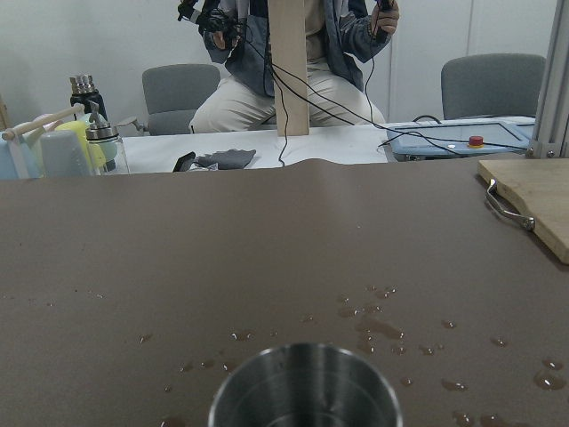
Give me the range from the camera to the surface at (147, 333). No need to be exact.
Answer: 12 inches
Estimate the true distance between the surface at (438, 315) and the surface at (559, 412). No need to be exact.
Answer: 4 inches
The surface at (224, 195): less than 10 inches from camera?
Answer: nope
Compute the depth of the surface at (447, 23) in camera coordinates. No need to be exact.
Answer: 92 inches
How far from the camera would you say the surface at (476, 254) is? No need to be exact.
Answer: 15 inches
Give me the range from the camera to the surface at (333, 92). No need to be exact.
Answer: 59 inches
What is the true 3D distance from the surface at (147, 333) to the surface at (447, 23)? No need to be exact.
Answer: 100 inches
